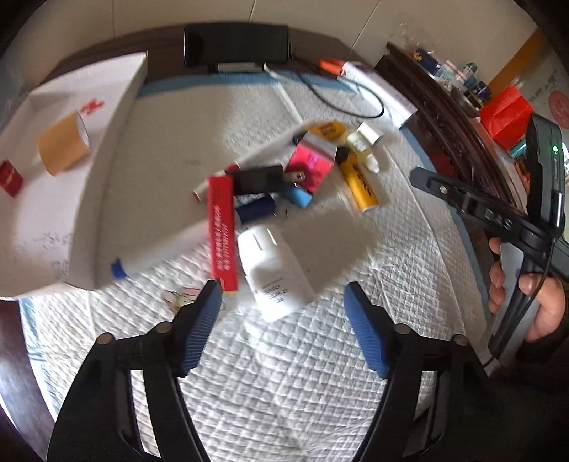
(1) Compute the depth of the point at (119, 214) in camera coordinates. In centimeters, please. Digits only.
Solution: 14.1
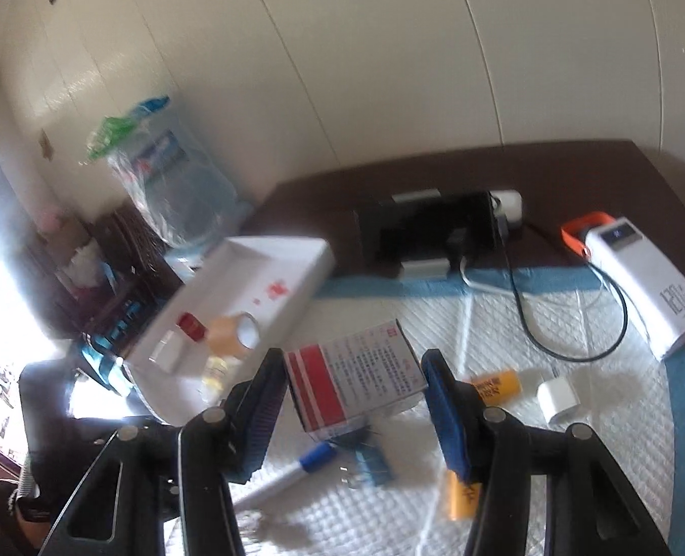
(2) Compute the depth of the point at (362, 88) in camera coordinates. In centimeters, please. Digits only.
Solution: 56.0
